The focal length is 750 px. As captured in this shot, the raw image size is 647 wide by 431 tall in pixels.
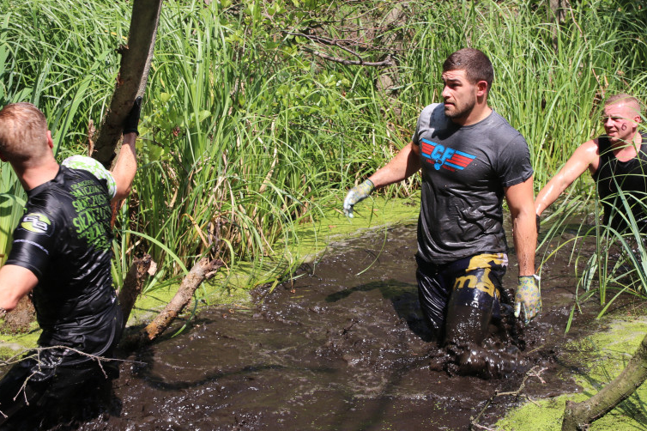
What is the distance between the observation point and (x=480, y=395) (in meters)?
3.74

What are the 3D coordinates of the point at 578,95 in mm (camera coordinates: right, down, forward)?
(2255, -1056, 6438)

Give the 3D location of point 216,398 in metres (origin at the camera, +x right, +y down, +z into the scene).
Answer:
(-0.52, 0.89, 3.70)

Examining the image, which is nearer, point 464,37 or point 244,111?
point 244,111

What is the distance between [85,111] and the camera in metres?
4.95

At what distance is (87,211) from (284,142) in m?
2.63

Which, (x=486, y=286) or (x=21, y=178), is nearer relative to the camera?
(x=21, y=178)

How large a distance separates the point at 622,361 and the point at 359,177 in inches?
126

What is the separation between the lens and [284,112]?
5.44 m

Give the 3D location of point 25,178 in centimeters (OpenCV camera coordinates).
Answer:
(-116, -15, 298)

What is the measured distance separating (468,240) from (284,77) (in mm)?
2510

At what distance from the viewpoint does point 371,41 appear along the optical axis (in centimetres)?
681

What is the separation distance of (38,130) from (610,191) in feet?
11.8

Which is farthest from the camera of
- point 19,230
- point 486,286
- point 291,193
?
point 291,193

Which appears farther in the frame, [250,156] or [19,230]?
[250,156]

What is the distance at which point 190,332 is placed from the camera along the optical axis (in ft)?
14.3

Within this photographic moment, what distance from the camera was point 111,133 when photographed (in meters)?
3.19

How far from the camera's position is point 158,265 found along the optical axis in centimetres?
485

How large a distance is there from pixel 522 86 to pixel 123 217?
367 centimetres

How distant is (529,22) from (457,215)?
3.66 metres

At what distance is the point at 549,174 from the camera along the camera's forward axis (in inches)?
252

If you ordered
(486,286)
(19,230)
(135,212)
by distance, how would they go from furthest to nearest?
(135,212) → (486,286) → (19,230)

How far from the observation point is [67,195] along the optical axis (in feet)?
9.73
